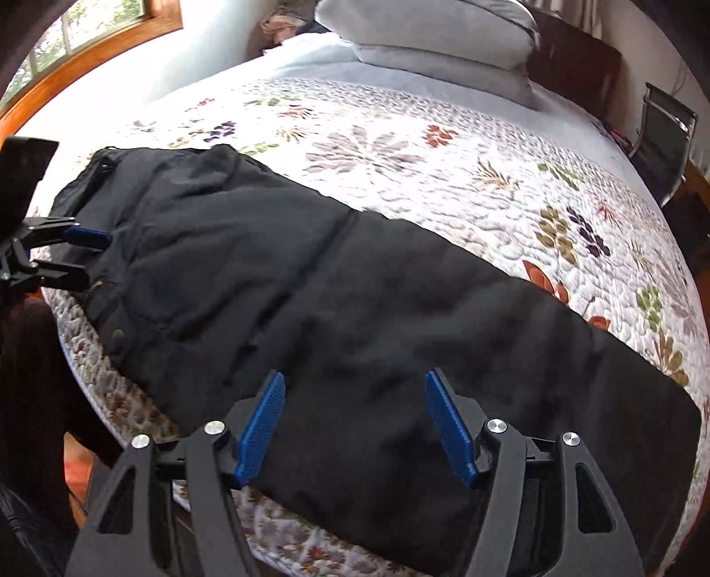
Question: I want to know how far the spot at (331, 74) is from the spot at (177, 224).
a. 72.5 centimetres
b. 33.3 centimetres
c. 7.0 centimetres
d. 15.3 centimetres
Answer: a. 72.5 centimetres

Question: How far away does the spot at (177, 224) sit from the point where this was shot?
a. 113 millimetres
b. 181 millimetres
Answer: b. 181 millimetres

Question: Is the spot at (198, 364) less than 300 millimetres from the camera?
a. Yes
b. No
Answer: a. Yes

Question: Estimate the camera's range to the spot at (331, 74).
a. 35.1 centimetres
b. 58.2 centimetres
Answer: b. 58.2 centimetres

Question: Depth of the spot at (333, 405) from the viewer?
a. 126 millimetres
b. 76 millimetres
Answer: a. 126 millimetres

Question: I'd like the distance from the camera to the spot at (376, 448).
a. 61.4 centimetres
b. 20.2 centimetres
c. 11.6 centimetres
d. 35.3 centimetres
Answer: c. 11.6 centimetres

